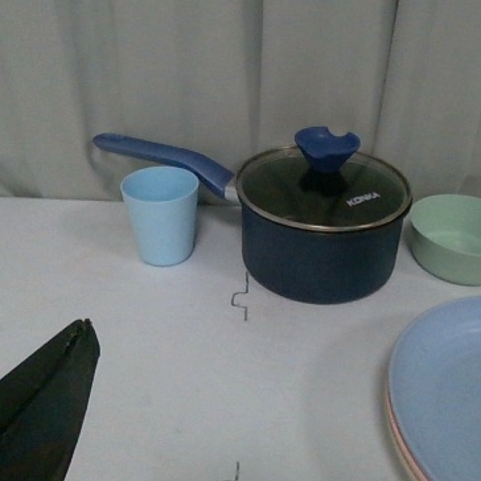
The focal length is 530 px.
From the fingertips, the distance to the light blue plate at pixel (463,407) comes to 13.6 in.
